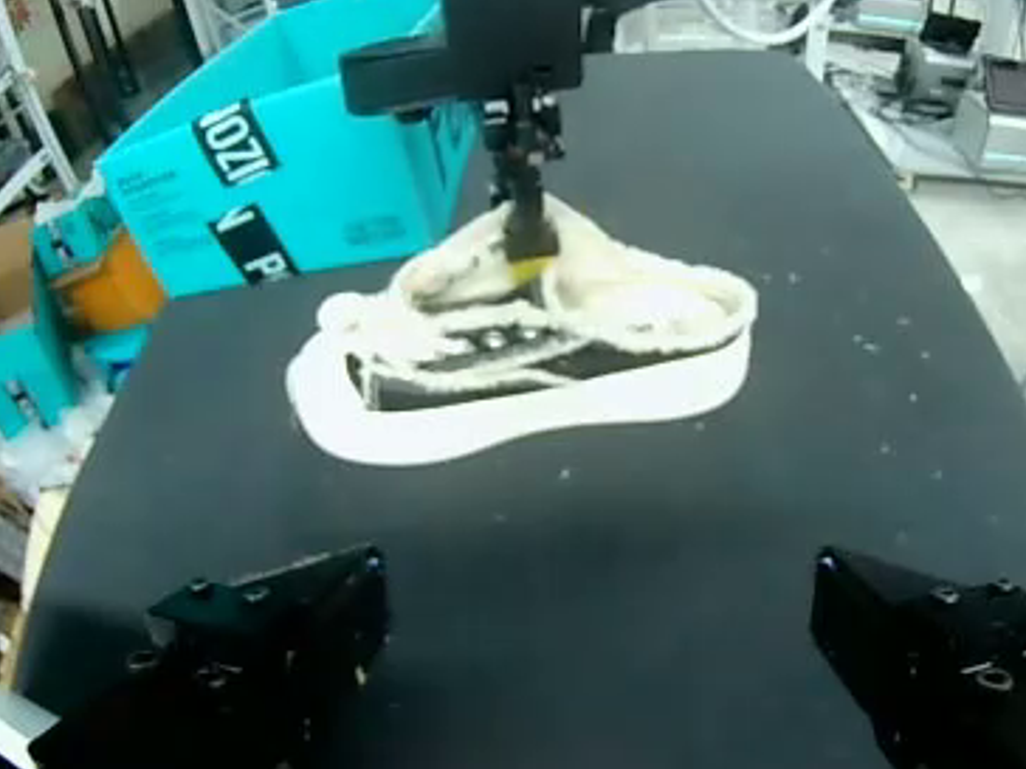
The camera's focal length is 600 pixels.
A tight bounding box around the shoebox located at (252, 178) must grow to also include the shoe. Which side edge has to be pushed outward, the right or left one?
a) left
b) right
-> b
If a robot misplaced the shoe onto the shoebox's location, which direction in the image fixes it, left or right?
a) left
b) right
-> b
